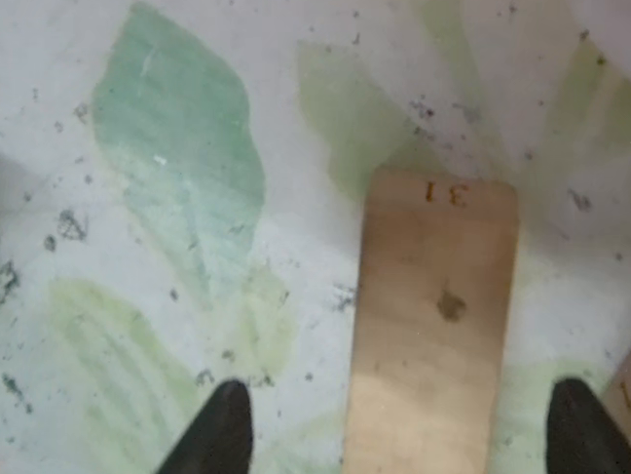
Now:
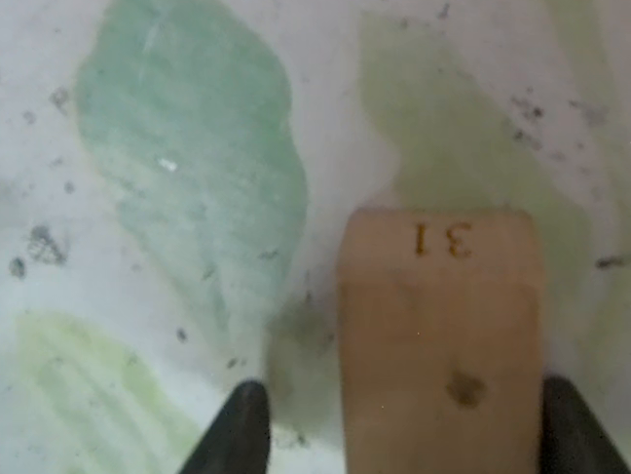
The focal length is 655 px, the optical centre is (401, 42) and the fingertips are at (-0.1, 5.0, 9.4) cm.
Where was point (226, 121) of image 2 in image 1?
[202, 125]
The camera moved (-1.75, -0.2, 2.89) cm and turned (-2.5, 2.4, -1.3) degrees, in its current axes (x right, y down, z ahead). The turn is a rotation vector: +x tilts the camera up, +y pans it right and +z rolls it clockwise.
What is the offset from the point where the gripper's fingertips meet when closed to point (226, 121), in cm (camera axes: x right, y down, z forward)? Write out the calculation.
Same point in image 1: (202, 125)
Lens distortion: small
With the camera's turn undone = (202, 125) rotated by (2.5, -2.4, 1.3) degrees = (171, 92)
Shift in x = 171 - 226 = -55 px
Pixels from centre = 171 - 401 = -230 px
Depth = (focal length * move right - pixels from centre * move ahead) / shift = (655 * (-1.75) - (-230) * 2.89) / (-55) = (-1146.25 - (-664.7)) / (-55) = -481.55 / (-55) = 8.8 cm
Right of the camera = (x - centre x) * depth / focal length = (226 - 401) * 8.8 / 655 = -2.4 cm
Down from the camera = (y - centre y) * depth / focal length = (121 - 42) * 8.8 / 655 = 1.1 cm
From the fingertips = (right, down, depth) - fingertips = (-2.4, 1.1, 8.8) - (-0.1, 5.0, 9.4) = (-2.3, -3.9, -0.6) cm
If I closed now, would that point be between the fingertips? no
